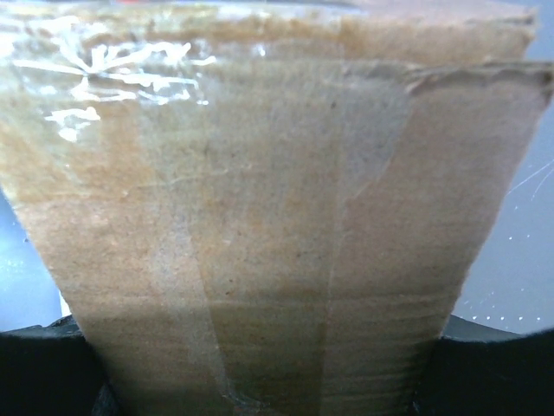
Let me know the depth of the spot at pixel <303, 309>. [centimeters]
4.9 cm.

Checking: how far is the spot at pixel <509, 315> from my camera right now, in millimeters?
299 mm.

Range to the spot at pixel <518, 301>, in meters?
0.301 m.

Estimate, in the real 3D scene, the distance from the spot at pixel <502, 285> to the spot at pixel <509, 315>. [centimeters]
2.6 cm.

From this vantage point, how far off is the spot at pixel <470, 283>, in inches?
12.2 in.

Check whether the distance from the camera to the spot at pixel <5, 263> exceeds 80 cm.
No.

